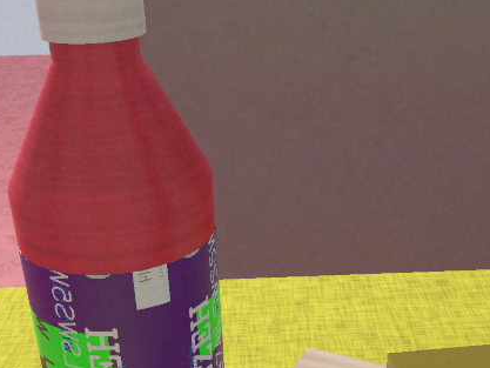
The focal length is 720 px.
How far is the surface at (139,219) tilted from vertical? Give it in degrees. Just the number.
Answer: 0
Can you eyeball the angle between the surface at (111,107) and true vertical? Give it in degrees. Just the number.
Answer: 27
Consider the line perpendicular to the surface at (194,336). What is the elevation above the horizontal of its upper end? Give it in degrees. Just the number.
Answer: 0
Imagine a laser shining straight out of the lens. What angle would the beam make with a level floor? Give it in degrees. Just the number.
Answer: 21
